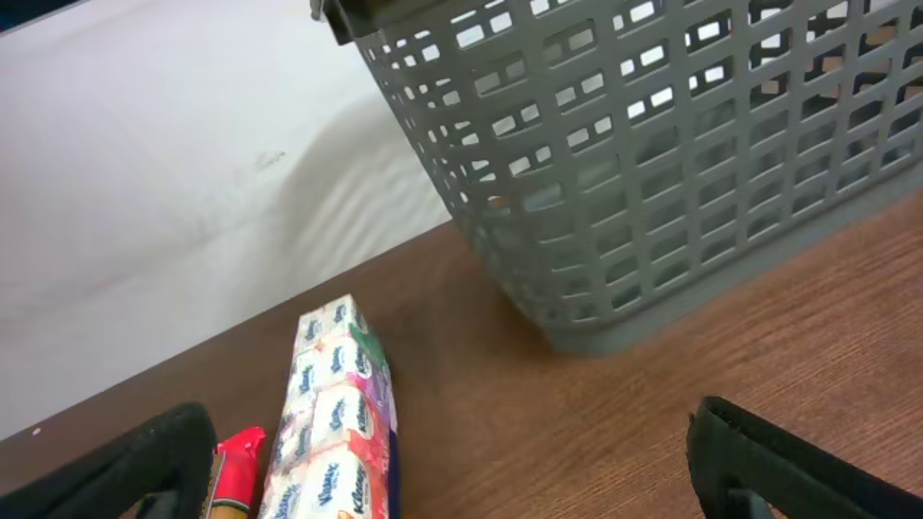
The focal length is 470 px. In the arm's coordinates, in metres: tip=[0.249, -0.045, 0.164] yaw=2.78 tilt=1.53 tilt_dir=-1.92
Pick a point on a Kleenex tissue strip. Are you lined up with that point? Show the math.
Kleenex tissue strip: at (335, 431)
Where the gripper would land, going straight down: below the picture
Offset right in the picture ≈ -0.117 m
Offset up in the picture ≈ 0.122 m
Picture right, in the arm's axes = (cos(yaw), sin(yaw)) = (cos(2.78), sin(2.78)) = (-0.935, 0.354)
Picture up, in the arm's axes = (-sin(yaw), cos(yaw)) = (-0.354, -0.935)
Move = offset right × picture right + offset up × picture up = -0.117 × (-0.935, 0.354) + 0.122 × (-0.354, -0.935) = (0.066, -0.155) m
Goal = tip + move = (0.249, -0.045) + (0.066, -0.155) = (0.315, -0.200) m
Distance to move = √(0.066² + (-0.155)²) = 0.168 m
Lined up (within 0.02 m)? 0.168 ≥ 0.02, so no
